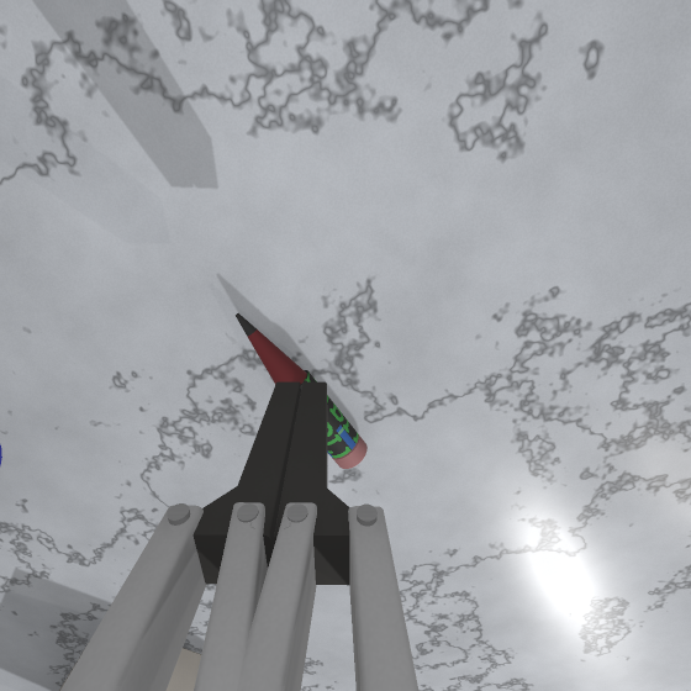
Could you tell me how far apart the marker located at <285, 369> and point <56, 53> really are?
14.1 cm.
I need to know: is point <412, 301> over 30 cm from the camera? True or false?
False.
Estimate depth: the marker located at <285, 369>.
17.7 cm.
